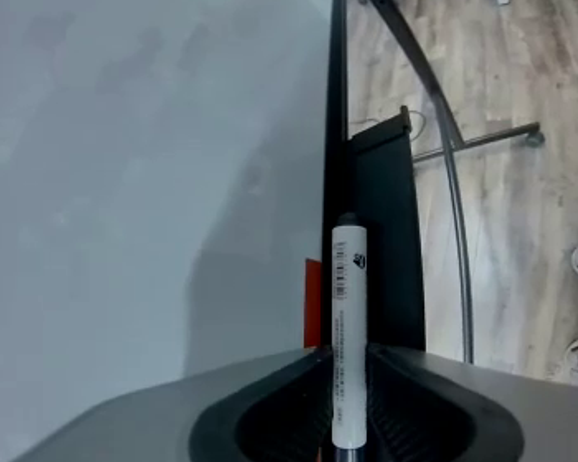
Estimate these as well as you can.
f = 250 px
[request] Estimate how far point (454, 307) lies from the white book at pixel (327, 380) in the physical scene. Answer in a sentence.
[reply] I'd need a view that shows the white book, and this one doesn't.
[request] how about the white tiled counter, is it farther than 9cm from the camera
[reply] I don't see any white tiled counter in this image.
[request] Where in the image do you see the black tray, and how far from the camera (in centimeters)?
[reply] (388, 231), 12.3cm
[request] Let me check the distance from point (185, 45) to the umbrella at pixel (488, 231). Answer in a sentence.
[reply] I don't see any umbrella in this image.
